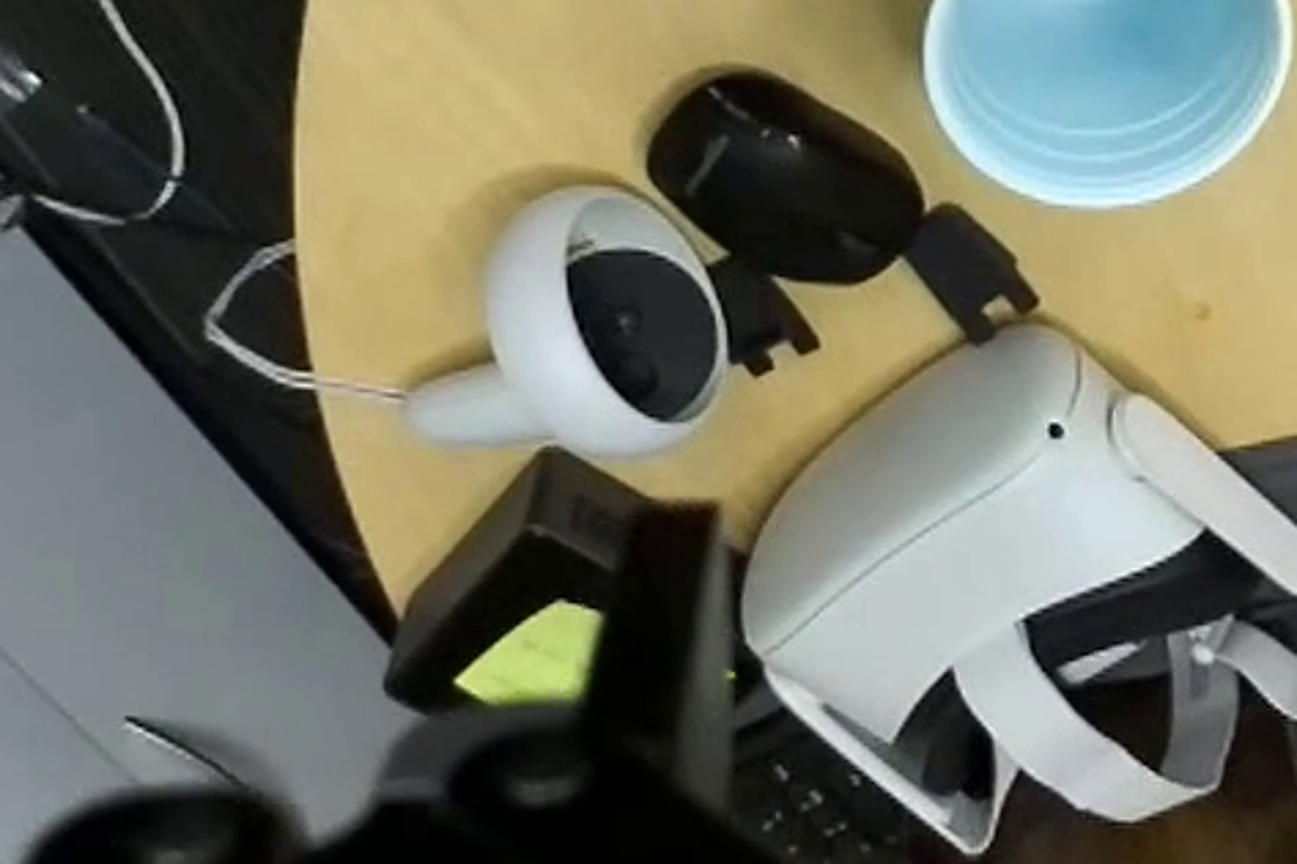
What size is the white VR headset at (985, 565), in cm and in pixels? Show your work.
Physical size ~ 17.9 cm
Edges: (841, 437), (1220, 774)
Apparent size = sqrt((1220 - 841)**2 + (774 - 437)**2) = 507 px
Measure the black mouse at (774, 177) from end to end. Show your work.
Physical size ~ 8.9 cm
Edges: (667, 115), (902, 251)
Apparent size = sqrt((902 - 667)**2 + (251 - 115)**2) = 272 px
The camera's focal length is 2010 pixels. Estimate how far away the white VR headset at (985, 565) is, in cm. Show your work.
Distance = focal length * physical size / apparent size = 2010 * 17.9 / 507 = 71.0 cm
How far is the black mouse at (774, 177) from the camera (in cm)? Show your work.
Distance = focal length * physical size / apparent size = 2010 * 8.9 / 272 = 65.8 cm
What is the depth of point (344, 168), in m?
0.66
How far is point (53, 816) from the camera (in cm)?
125.0
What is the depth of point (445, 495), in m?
0.74
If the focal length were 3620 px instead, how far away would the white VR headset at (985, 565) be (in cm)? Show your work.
Distance = focal length * physical size / apparent size = 3620 * 17.9 / 507 = 127.8 cm
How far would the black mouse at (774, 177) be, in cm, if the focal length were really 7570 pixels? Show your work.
Distance = focal length * physical size / apparent size = 7570 * 8.9 / 272 = 247.7 cm
